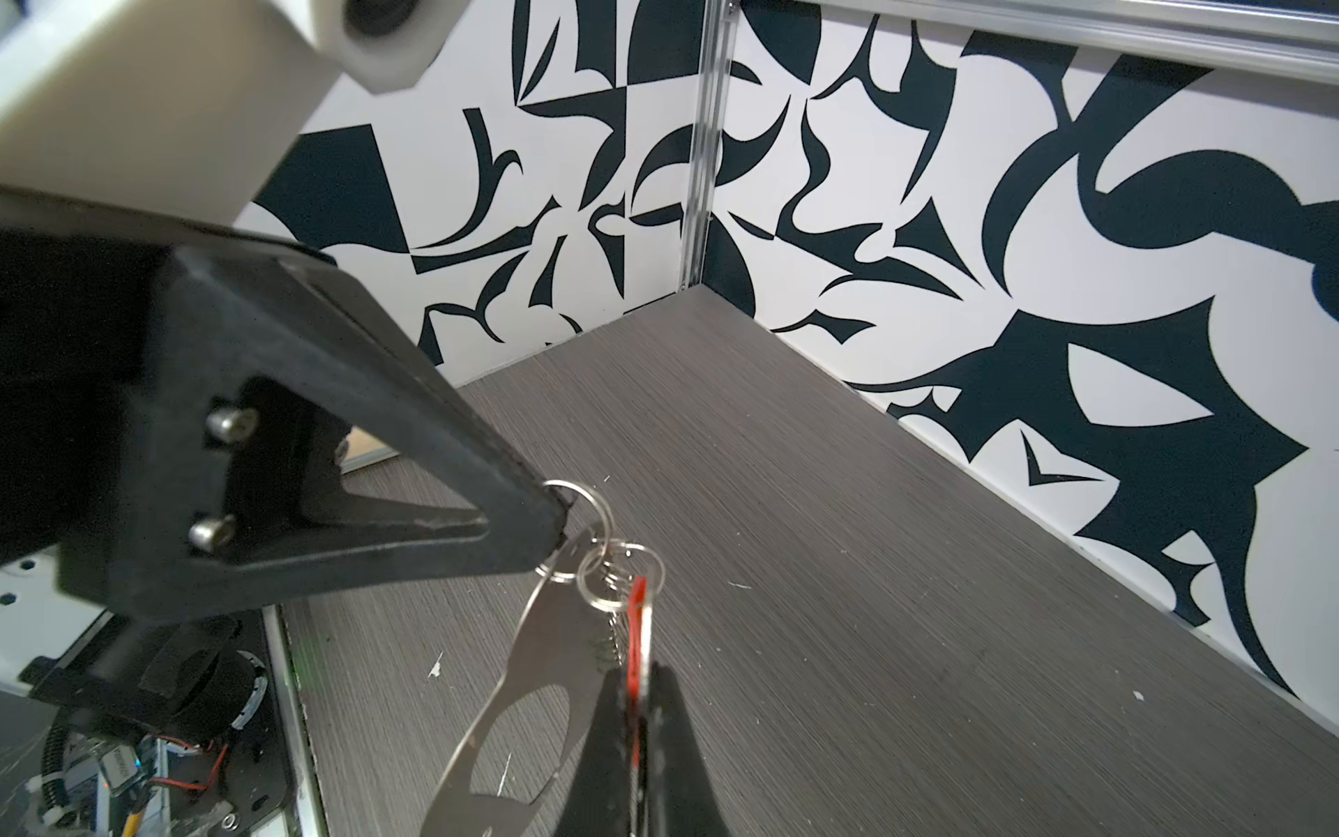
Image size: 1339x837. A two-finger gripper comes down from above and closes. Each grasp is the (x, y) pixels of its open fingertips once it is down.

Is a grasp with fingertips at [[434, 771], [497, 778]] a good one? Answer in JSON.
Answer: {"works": true}

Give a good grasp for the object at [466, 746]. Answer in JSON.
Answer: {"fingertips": [[433, 759], [504, 752]]}

